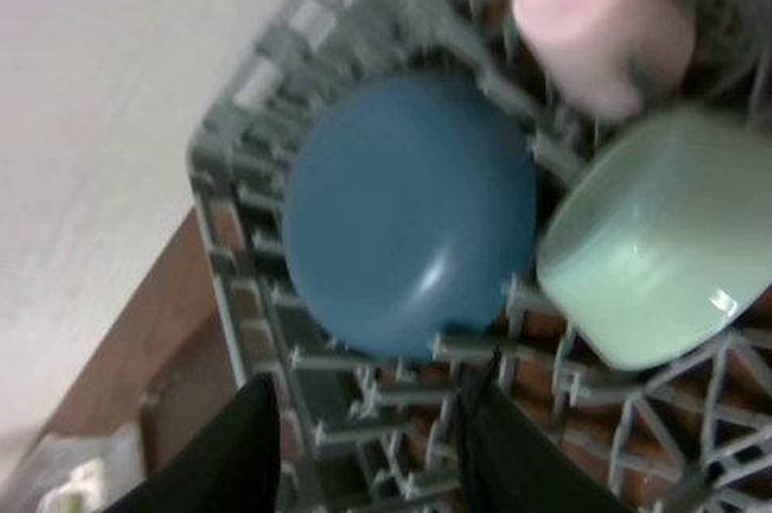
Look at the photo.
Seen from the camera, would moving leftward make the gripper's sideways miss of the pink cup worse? Yes
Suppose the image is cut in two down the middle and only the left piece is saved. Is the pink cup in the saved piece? No
